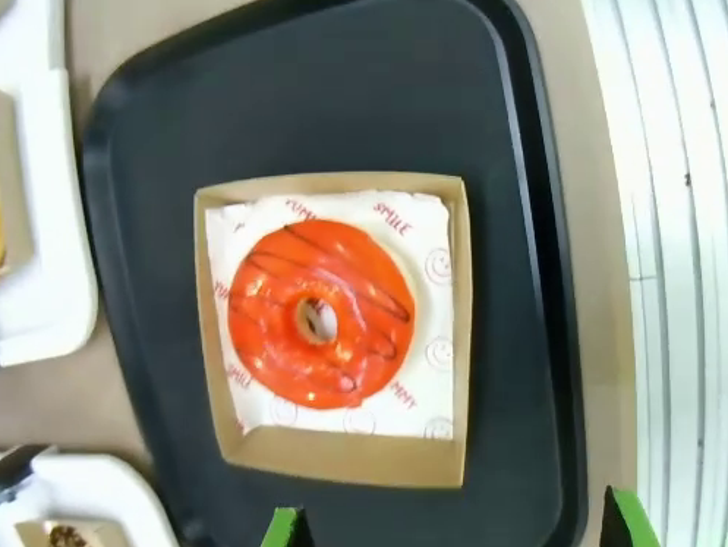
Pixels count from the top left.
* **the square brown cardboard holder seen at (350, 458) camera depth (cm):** 27
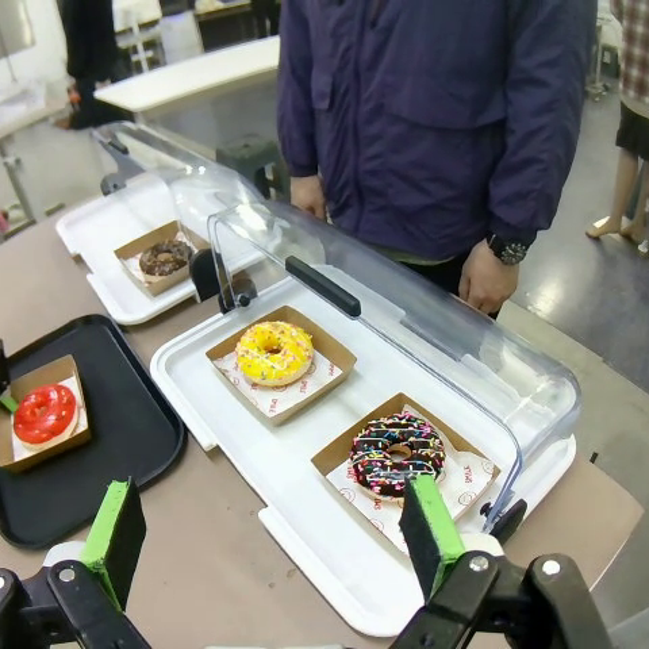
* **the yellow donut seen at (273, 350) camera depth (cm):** 60
